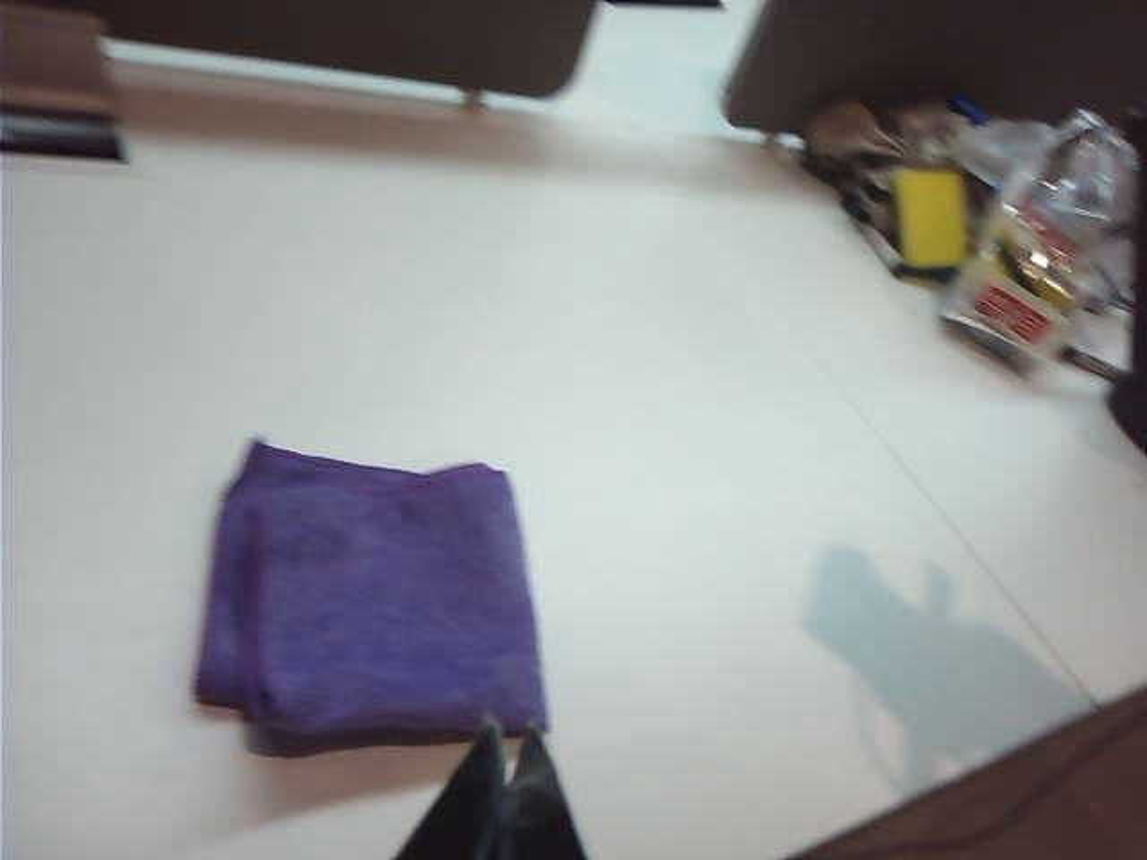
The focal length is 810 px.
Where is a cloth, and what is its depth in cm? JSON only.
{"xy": [368, 601], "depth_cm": 40.4}
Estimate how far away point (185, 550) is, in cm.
40.1
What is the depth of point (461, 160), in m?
0.737
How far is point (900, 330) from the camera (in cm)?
81.5
